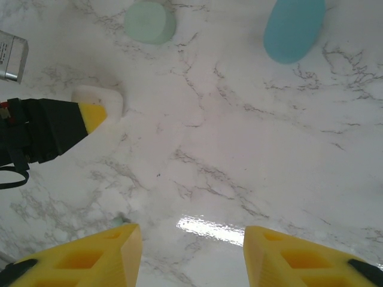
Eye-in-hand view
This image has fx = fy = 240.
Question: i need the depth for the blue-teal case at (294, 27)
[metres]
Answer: ~0.193 m

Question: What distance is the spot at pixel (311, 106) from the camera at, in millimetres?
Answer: ~212 mm

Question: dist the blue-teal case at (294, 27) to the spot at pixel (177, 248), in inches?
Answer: ~10.6 in

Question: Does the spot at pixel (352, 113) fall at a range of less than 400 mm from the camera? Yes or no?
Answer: yes

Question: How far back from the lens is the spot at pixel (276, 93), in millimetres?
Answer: ~225 mm

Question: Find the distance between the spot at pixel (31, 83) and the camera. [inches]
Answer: ~15.9 in

